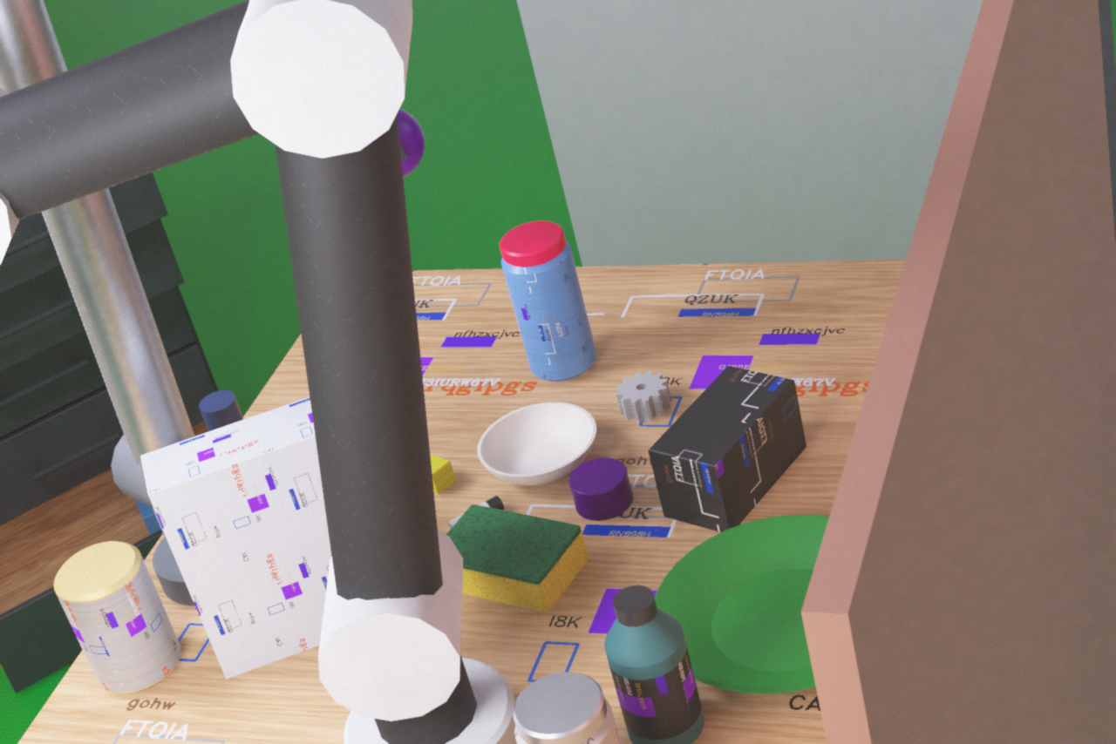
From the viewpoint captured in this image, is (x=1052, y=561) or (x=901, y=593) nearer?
(x=901, y=593)

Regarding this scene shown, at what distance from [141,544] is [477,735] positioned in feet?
5.67

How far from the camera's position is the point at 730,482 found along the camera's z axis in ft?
5.31

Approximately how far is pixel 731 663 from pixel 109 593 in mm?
500

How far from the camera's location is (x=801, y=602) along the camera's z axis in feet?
5.06

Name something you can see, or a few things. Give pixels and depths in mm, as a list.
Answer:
- bowl [537,443]: 1798 mm
- gear [643,396]: 1788 mm

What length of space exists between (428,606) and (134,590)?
1.085 ft

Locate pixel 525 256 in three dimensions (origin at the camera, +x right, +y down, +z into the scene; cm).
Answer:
(-3.0, -10.6, 180.1)

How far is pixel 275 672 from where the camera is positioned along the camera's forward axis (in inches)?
63.73

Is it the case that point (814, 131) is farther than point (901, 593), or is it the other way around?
point (814, 131)

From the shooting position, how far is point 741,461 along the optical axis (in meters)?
1.63

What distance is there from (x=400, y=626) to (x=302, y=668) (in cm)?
27.8

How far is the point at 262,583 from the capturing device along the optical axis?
62.49 inches

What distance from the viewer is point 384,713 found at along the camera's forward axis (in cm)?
140.9

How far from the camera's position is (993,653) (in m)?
1.18

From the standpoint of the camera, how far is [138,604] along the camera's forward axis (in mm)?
1598

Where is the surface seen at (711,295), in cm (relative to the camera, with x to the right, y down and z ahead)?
(15.2, -7.6, 194.9)

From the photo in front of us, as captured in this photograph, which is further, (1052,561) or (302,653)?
(302,653)
